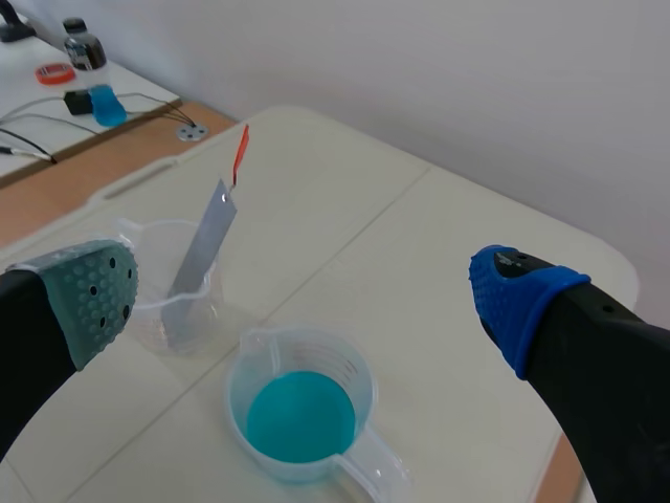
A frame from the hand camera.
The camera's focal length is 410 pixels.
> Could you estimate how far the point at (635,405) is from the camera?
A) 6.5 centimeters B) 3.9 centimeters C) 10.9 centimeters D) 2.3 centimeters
A
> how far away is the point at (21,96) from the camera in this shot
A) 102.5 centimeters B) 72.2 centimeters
A
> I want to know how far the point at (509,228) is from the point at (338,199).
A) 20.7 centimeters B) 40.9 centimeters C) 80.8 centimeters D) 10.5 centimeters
A
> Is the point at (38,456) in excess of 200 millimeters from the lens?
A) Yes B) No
A
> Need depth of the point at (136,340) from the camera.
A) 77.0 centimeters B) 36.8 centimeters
B
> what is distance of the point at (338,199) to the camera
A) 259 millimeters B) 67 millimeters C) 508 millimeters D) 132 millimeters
C
